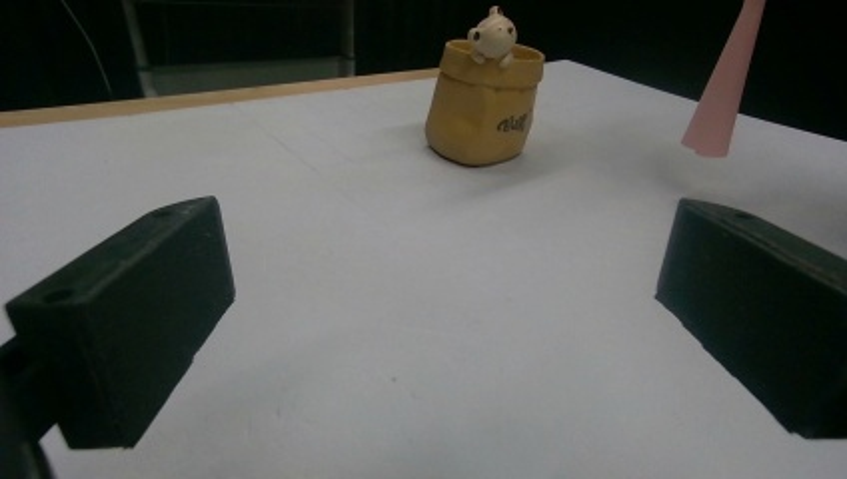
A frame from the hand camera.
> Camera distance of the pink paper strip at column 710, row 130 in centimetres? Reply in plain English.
The camera is 29.9 cm from the pink paper strip at column 710, row 130.
